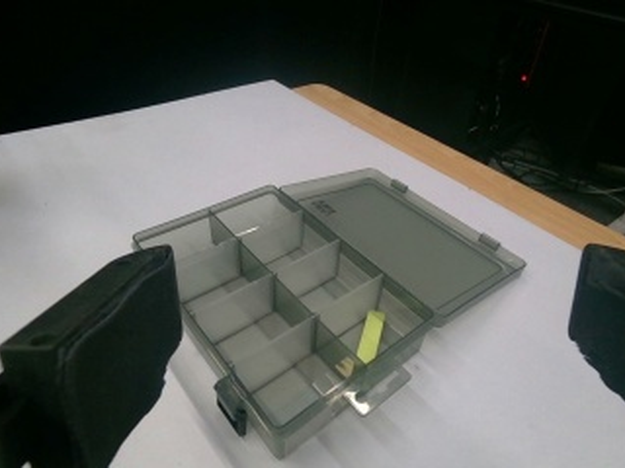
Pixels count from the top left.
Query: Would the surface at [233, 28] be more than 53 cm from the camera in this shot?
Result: Yes.
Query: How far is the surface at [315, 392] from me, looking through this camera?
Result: 27.9 cm.
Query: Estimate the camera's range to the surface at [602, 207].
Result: 162.2 cm.
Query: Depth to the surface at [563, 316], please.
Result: 33.5 cm.
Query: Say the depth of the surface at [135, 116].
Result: 58.7 cm.
